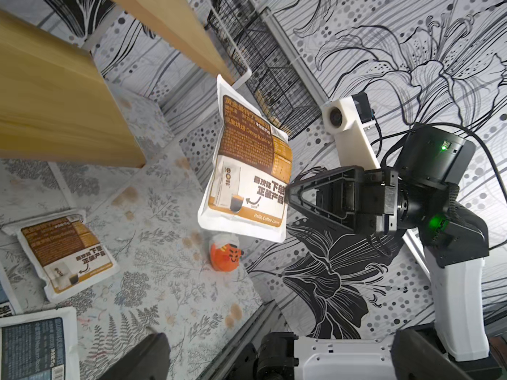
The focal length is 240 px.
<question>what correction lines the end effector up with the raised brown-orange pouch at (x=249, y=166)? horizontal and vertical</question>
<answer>left: 2.2 cm; up: 2.3 cm</answer>
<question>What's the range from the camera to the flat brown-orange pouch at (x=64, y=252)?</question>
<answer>34.0 cm</answer>
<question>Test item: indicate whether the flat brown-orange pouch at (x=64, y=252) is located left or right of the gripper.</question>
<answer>left</answer>
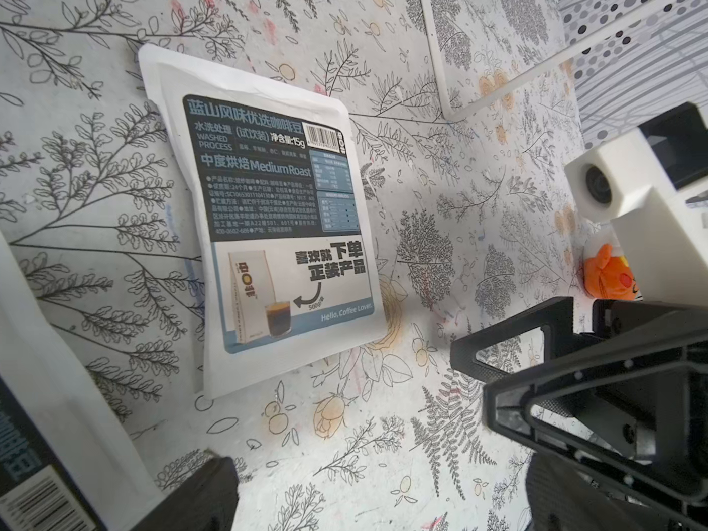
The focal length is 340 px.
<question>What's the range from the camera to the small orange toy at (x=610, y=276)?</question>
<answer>41.0 cm</answer>
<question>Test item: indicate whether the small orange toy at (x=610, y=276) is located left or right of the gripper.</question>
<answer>right</answer>
